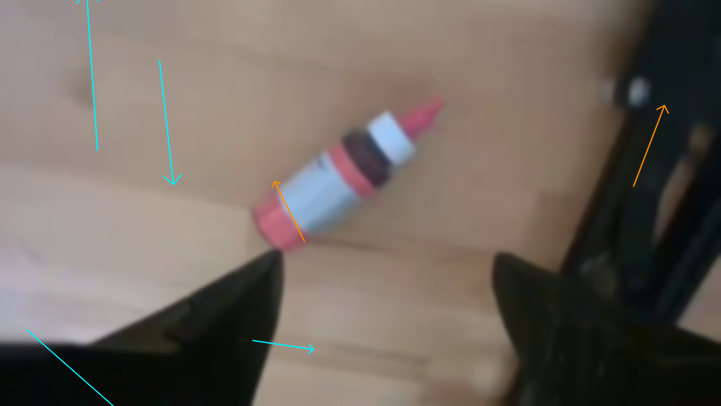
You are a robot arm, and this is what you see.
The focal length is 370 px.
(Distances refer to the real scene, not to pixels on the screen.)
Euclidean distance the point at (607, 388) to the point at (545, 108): 18.8 centimeters
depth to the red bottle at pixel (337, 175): 19.7 centimeters
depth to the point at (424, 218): 23.9 centimeters
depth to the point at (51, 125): 21.9 centimeters
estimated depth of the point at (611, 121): 21.7 centimeters
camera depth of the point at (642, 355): 5.6 centimeters
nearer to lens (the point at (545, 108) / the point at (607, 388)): the point at (607, 388)
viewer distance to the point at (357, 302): 26.2 centimeters
